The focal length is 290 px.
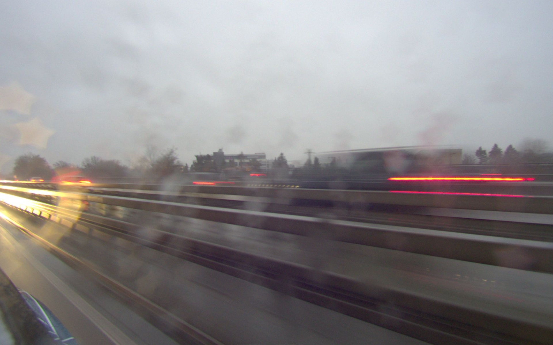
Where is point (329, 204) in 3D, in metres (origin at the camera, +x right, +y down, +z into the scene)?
(0.83, 0.46, 4.16)

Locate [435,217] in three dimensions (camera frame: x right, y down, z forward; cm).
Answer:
(194, 53, 341)

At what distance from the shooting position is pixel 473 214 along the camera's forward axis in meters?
3.11

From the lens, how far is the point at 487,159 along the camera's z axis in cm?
476

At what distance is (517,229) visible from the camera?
2.99 meters

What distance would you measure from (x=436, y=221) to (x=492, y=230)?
0.53m

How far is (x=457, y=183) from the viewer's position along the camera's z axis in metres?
4.87

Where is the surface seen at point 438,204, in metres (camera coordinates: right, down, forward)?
(1.83, 0.36, 3.16)

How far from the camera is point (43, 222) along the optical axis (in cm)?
902

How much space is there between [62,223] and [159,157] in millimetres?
64190

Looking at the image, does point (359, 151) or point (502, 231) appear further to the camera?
point (359, 151)

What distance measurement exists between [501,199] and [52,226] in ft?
33.0

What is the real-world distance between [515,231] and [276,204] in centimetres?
333

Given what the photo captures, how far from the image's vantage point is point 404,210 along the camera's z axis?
3.59 metres

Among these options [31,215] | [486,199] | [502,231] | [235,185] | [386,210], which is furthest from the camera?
[235,185]

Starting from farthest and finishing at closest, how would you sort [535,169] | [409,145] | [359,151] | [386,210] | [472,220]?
[359,151]
[409,145]
[535,169]
[386,210]
[472,220]

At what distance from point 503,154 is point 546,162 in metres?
0.53

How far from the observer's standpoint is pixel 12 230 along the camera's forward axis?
317 inches

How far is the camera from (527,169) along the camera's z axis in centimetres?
448

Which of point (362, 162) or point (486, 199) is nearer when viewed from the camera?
point (486, 199)

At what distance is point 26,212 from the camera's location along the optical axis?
38.6 ft

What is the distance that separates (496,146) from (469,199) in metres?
2.46

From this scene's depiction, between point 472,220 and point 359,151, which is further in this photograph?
point 359,151
